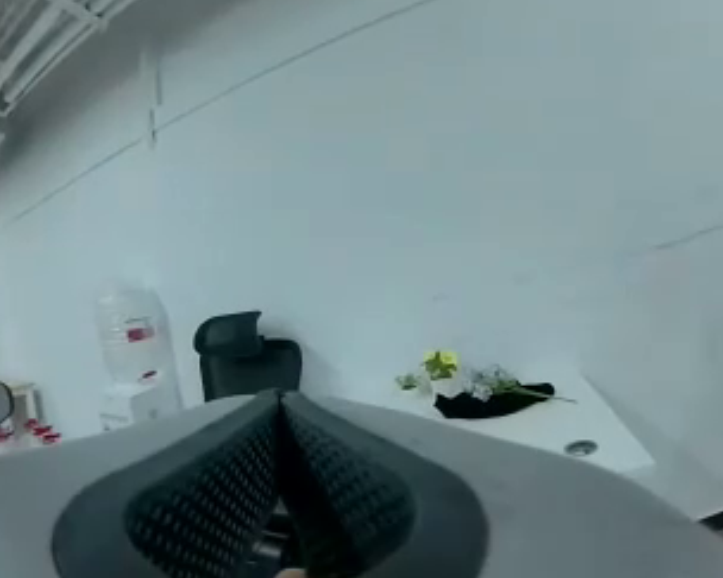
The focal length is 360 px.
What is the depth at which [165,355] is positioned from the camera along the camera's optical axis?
5.435 ft

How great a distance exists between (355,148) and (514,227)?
642mm

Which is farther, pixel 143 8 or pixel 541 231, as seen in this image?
pixel 143 8

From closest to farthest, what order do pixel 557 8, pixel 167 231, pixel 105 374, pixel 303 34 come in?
1. pixel 557 8
2. pixel 303 34
3. pixel 167 231
4. pixel 105 374

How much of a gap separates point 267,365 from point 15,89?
8.365 ft

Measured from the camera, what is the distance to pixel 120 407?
1.408 metres

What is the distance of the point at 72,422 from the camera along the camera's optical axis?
2.005m

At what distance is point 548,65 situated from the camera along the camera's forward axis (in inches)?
43.58

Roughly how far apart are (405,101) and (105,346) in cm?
176.5

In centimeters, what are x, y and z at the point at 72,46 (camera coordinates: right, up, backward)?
(-169.8, 142.1, -139.1)

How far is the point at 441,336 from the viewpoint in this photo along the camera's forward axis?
1.272m

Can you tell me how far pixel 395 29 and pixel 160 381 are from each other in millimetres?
1946

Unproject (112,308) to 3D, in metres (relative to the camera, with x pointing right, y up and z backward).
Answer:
(-1.185, -0.139, -1.504)

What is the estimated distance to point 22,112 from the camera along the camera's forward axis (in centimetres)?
225.9

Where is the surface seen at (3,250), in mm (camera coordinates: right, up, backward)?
(-3271, 191, -2328)

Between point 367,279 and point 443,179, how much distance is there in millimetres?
446

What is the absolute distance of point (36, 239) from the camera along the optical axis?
2095 millimetres

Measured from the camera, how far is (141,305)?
159.5 cm

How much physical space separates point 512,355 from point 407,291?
405mm

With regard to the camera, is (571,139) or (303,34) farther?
(303,34)

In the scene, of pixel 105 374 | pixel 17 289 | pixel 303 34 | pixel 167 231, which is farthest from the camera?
pixel 17 289

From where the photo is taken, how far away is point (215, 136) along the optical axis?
5.020ft

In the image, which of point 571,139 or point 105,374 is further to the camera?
point 105,374
